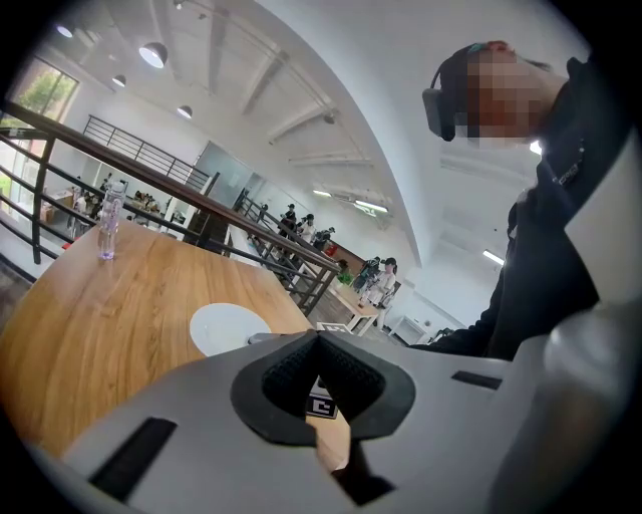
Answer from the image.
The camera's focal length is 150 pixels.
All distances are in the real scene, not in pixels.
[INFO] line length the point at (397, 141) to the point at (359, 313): 1.8 m
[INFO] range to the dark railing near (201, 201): 0.7 m
